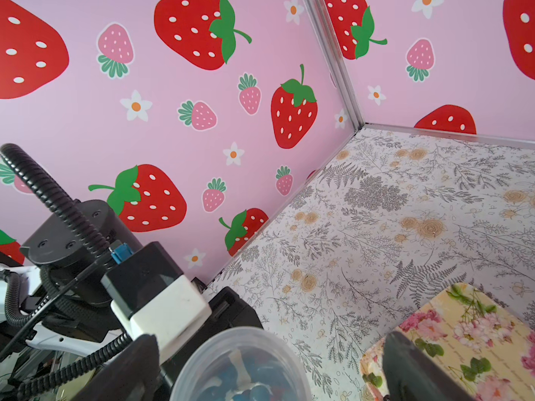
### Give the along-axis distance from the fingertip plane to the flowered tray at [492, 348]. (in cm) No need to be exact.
17 cm.

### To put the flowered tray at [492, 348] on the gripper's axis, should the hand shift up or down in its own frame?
Down.

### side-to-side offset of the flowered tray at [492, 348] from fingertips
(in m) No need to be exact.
Right by 0.30 m.

